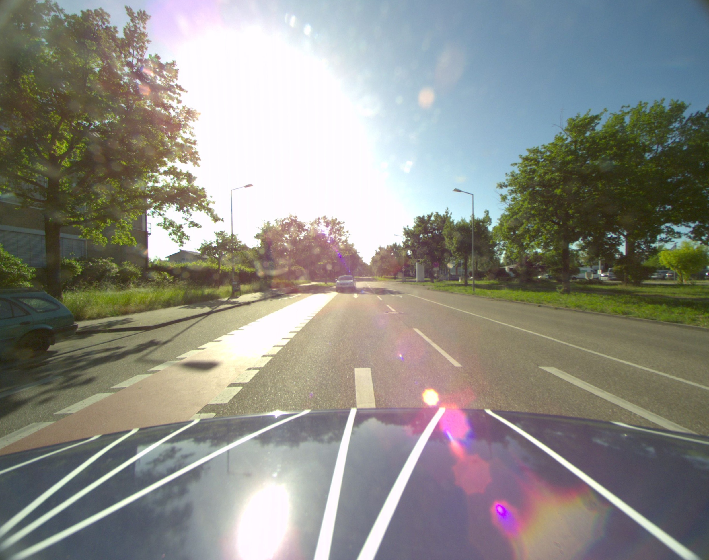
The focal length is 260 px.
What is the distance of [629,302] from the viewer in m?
11.9

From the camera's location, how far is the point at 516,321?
9610 millimetres

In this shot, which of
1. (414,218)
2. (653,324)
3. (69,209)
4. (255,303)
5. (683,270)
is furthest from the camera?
(414,218)

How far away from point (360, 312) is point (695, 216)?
841 inches

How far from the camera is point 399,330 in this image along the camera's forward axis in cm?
778

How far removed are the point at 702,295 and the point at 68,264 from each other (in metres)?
35.9

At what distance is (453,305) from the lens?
14331mm

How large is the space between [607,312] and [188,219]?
1992 cm

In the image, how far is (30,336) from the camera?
539 cm

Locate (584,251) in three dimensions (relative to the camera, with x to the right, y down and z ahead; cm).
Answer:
(1145, -139, 1300)

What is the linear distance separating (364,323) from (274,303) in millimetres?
9280

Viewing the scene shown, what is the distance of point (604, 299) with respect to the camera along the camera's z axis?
44.2 ft

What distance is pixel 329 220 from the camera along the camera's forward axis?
40856mm

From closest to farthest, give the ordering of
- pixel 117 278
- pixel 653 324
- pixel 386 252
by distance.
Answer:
1. pixel 653 324
2. pixel 117 278
3. pixel 386 252

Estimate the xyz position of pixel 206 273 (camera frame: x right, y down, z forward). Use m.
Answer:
(-14.08, -0.61, 24.83)

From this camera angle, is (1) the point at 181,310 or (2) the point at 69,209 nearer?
(2) the point at 69,209

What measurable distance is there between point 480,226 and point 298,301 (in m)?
19.4

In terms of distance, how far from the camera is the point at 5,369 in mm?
5223

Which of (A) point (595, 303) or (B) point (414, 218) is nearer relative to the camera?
(A) point (595, 303)

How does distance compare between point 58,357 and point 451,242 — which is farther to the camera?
point 451,242

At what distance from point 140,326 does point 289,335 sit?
5735 mm

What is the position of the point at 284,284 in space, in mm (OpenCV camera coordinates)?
(-9512, 619, 35177)

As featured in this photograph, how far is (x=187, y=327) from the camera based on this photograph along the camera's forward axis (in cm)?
918
